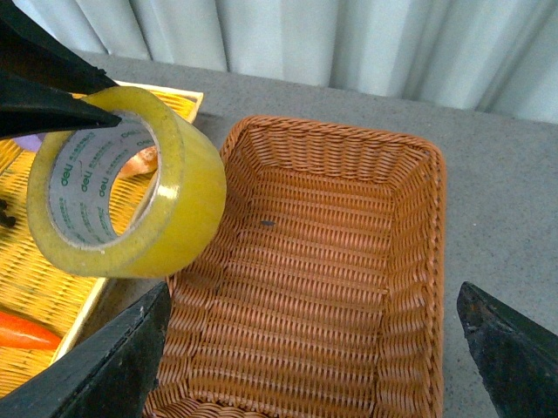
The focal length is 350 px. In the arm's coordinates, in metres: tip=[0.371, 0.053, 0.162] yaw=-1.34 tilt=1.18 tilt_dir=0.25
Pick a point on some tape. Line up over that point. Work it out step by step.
Tape: at (132, 192)
Spot straight below the gripper: (301, 412)
Gap right in the picture ≈ -0.206 m
Gap up in the picture ≈ 0.241 m
Picture right, in the arm's axes = (cos(yaw), sin(yaw)) = (cos(-1.34), sin(-1.34)) = (0.229, -0.973)
Picture up, in the arm's axes = (-sin(yaw), cos(yaw)) = (0.973, 0.229)
Move = gap right × picture right + gap up × picture up = -0.206 × (0.229, -0.973) + 0.241 × (0.973, 0.229) = (0.187, 0.256) m
Goal = tip + move = (0.371, 0.053) + (0.187, 0.256) = (0.558, 0.309) m
Length of the move = √(0.187² + 0.256²) = 0.317 m
Lined up before moving (within 0.02 m)? 0.317 ≥ 0.02, so no
